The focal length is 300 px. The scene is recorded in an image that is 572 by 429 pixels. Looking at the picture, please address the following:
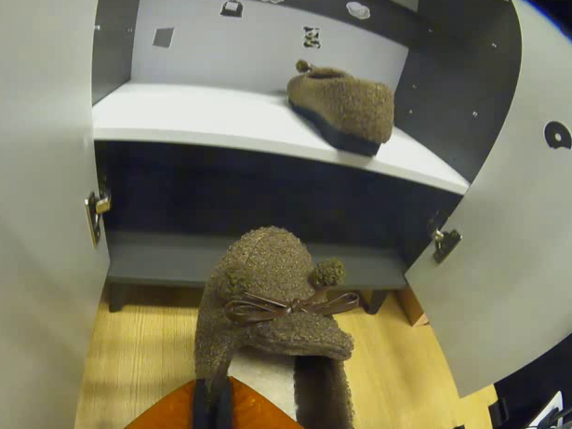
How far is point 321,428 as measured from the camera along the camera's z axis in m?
0.122

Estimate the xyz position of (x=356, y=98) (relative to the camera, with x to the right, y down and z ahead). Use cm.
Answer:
(7.0, -12.0, 24.9)

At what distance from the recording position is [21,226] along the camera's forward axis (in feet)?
0.381

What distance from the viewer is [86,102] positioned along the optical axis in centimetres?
19.1

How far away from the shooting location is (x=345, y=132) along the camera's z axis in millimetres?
266

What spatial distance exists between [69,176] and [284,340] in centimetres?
20.0

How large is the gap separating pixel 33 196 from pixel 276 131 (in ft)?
0.739

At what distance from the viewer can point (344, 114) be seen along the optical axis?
259 millimetres

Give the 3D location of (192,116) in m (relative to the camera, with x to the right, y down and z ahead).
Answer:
(-0.089, -0.117, 0.281)

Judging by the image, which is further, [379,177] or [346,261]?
[379,177]

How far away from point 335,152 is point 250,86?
0.306 m

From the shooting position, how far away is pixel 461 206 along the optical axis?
14.99 inches

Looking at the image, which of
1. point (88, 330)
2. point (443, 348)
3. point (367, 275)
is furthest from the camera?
point (367, 275)

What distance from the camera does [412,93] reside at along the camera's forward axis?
50.8cm

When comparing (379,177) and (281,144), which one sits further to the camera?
(379,177)

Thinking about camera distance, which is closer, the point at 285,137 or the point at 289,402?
the point at 289,402

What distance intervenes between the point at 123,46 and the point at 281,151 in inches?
12.11

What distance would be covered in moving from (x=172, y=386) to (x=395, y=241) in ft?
1.533

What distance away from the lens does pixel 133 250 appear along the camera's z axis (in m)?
0.353

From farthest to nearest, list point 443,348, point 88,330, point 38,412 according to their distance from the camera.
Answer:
1. point 443,348
2. point 88,330
3. point 38,412

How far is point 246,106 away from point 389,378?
1.751ft

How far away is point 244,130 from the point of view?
0.889 feet

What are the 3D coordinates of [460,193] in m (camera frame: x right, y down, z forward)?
(0.248, -0.042, 0.365)
